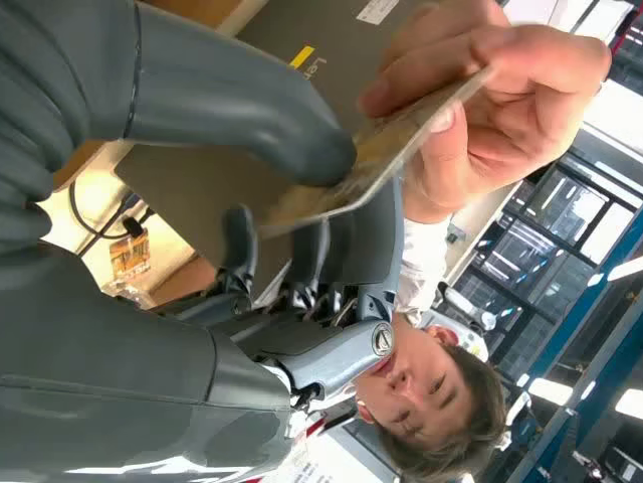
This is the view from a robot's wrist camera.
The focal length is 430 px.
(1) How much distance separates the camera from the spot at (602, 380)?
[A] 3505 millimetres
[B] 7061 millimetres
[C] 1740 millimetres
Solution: A
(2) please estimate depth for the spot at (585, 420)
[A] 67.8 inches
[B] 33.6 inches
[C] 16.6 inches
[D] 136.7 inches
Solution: D
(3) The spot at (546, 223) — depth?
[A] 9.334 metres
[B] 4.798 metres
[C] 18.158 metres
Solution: B
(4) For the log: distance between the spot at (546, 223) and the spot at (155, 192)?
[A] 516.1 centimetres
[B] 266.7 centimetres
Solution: A
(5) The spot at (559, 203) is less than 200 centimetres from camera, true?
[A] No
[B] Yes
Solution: A
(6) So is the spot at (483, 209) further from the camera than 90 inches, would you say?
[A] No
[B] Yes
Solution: B
